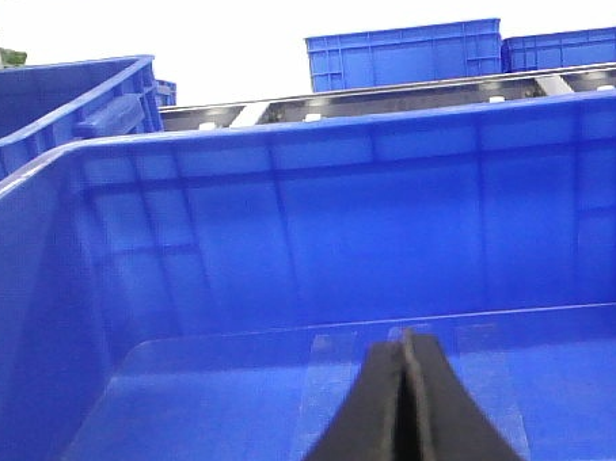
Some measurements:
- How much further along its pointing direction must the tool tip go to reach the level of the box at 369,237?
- 0.336 meters.
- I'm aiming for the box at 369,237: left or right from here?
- Left.
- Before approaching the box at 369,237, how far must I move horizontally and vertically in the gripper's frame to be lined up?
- 0.020 meters left; 0.115 meters down.
